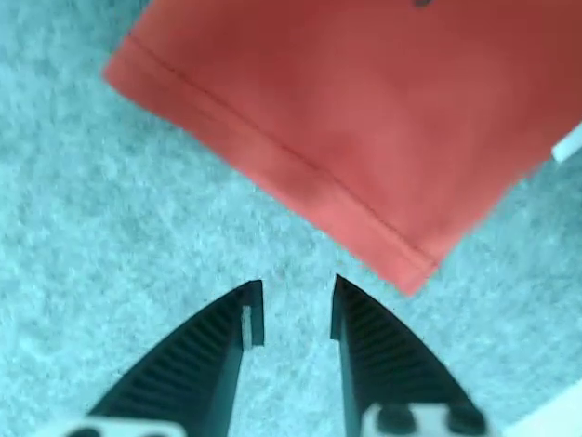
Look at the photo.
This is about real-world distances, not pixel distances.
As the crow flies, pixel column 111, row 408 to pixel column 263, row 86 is 11cm.
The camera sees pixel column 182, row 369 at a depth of 9cm.
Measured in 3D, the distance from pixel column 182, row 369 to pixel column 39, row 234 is 12cm.
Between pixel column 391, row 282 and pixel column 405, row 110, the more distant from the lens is pixel column 391, row 282.
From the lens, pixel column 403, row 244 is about 18cm away.
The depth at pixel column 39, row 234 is 17cm.
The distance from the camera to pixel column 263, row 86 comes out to 15cm.
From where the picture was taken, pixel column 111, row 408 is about 8cm away.
